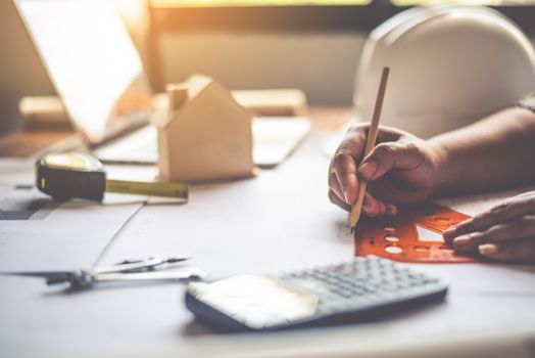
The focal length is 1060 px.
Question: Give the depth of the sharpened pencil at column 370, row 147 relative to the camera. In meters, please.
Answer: 0.916 m.

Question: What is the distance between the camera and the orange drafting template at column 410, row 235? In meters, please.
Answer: 0.856 m.

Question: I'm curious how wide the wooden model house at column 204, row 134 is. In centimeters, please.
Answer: 9.3 cm.

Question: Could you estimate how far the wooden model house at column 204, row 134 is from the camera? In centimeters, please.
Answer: 103.7 cm.

